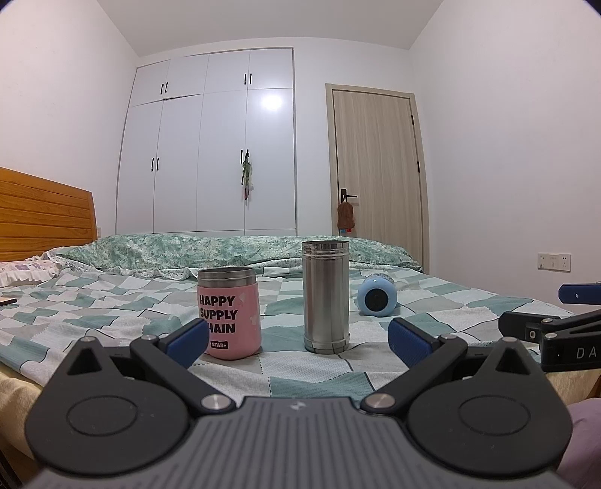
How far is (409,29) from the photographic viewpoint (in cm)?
212.1

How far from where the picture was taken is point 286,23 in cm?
215.0

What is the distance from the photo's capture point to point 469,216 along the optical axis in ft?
6.18

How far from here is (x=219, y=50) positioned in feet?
7.59

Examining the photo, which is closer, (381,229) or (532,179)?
(532,179)

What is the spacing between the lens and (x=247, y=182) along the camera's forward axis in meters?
2.34

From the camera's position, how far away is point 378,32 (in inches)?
88.10

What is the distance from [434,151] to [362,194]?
83.9 cm

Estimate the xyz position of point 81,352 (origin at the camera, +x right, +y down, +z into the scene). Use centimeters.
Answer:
(-7.6, 3.5, 6.9)

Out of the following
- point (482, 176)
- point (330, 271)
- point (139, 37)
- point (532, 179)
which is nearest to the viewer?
point (330, 271)

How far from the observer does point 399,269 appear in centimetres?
110.6

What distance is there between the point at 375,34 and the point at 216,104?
6.093 ft

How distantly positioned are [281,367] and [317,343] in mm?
75

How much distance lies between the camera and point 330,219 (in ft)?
7.91

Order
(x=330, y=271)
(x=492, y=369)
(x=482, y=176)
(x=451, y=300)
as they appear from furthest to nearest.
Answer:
(x=482, y=176), (x=451, y=300), (x=330, y=271), (x=492, y=369)

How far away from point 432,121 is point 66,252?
9.841ft

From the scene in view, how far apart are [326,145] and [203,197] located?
119.6 cm

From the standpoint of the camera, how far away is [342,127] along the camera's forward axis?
7.897 feet

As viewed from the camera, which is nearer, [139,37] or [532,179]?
[532,179]

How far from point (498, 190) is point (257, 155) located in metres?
1.96

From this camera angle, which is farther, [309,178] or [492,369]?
[309,178]

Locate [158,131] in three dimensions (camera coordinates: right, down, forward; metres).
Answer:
(-1.406, -1.177, 2.290)

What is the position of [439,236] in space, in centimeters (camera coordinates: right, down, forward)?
(123.9, -14.6, 233.5)
